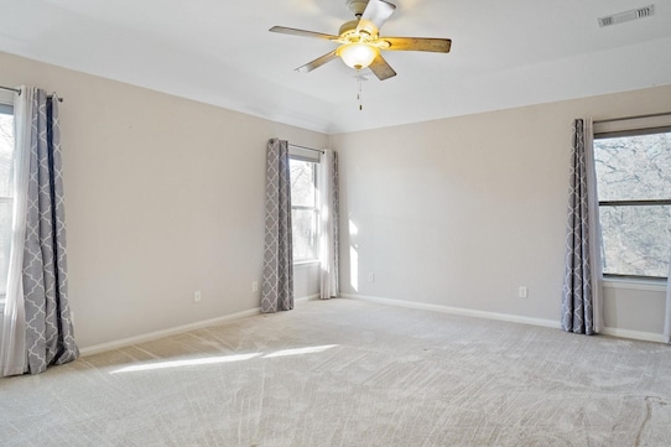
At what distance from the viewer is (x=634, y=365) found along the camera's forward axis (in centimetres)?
332

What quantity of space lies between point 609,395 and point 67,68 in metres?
4.89

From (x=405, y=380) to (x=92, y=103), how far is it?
355 cm

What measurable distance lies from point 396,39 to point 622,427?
2.77 metres

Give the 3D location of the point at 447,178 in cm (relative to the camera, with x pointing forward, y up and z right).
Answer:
(530, 57, 143)

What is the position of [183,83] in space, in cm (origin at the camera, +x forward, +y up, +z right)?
(431, 142, -154)

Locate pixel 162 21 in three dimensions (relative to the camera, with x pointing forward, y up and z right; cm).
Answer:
(339, 161, -137)

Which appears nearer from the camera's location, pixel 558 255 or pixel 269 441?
pixel 269 441

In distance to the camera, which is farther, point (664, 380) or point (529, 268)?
point (529, 268)

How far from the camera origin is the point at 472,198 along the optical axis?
5100 mm

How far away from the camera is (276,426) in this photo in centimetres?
242

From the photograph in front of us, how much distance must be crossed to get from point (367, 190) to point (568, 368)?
3.51 m

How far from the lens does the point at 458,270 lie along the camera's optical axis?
5.20m

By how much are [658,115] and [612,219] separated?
1.08m

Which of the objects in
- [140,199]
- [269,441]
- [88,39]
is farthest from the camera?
[140,199]

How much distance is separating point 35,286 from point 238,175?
7.76ft

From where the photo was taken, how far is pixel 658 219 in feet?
13.4

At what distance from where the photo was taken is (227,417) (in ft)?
8.32

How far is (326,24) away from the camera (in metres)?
3.39

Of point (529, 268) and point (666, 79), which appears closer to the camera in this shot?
point (666, 79)

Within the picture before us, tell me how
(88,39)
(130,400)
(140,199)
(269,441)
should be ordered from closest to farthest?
1. (269,441)
2. (130,400)
3. (88,39)
4. (140,199)

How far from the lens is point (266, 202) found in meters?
5.33

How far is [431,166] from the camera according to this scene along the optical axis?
214 inches
